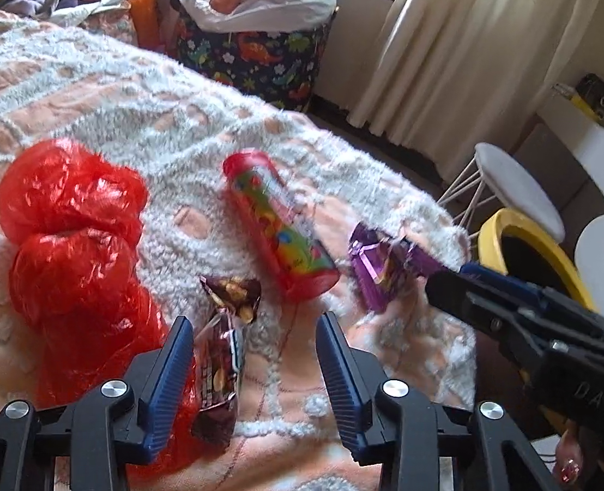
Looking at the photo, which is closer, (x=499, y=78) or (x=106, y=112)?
(x=106, y=112)

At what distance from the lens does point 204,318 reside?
0.146 metres

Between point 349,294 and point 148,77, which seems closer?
point 349,294

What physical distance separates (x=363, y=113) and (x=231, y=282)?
1221mm

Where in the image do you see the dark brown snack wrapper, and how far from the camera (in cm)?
(224,363), 12.1 cm

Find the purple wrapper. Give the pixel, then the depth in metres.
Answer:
[376,270], 0.190 metres

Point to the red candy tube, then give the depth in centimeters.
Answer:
(278, 226), 16.8 centimeters

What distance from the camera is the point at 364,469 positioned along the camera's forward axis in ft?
0.412

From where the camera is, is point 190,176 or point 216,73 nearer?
point 190,176

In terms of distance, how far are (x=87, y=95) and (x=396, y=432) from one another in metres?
0.268

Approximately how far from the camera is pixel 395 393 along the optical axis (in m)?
0.075

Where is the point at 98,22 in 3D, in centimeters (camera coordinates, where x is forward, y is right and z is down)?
(81.1, -66.6, -78.9)

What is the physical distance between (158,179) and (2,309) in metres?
0.117

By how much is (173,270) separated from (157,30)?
1.519 meters

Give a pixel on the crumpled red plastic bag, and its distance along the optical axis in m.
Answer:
(77, 259), 0.096 m

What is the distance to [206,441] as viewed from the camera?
4.16 inches

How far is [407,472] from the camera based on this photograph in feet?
0.165

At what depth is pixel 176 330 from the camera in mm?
99

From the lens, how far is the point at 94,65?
0.229 metres

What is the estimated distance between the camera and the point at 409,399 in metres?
0.072

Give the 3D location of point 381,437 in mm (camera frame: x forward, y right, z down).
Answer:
(64, 19, 42)
